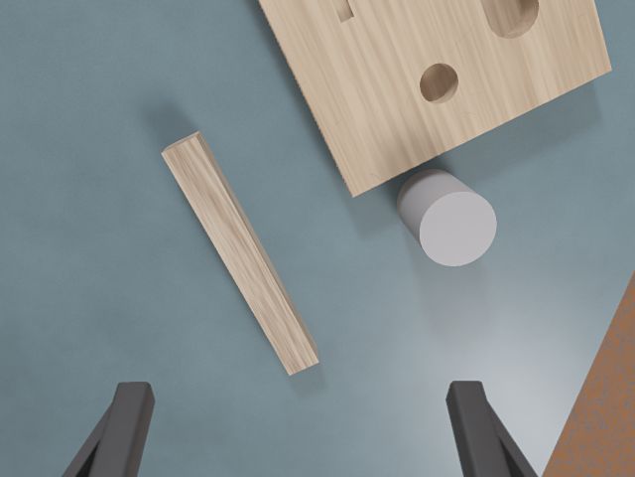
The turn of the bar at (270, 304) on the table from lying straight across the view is 65°.
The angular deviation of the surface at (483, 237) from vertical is 90°.
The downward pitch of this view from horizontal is 69°.
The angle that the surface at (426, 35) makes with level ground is 0°.
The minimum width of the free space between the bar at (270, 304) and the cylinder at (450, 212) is 2.6 in.
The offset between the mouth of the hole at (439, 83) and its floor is 0.4 in.
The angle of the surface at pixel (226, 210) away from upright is 90°.
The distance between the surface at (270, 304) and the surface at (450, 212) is 3.7 in.
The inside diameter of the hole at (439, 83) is 0.6 in.
